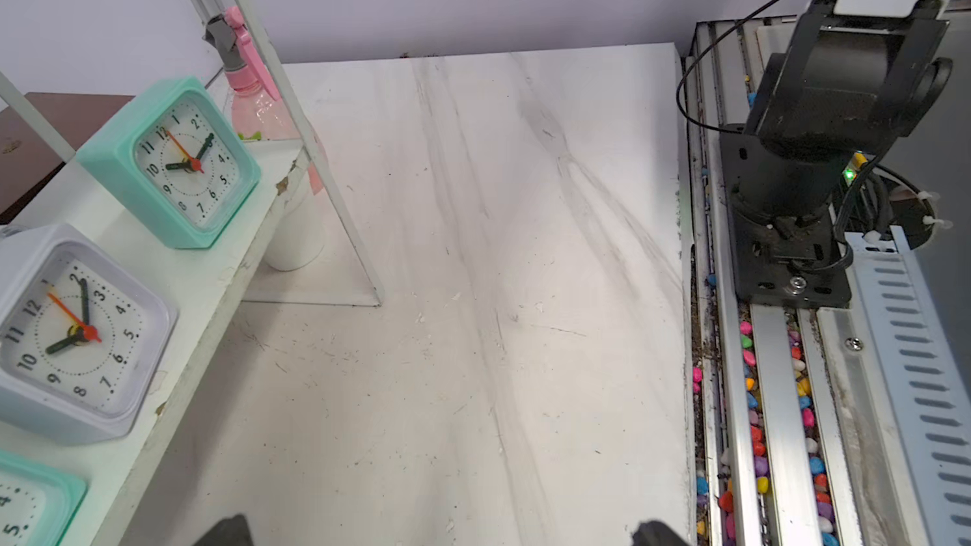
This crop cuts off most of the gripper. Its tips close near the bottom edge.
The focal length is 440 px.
<question>Need the left-right offset of the whitish-grey clock at pixel [48, 331] wrt the fingertips. I need it in mm. Roughly is fine.</question>
<answer>Left: 144 mm</answer>
<question>Going 40 mm along the direction the fingers point: short of the whitish-grey clock at pixel [48, 331] still?</question>
<answer>Yes</answer>
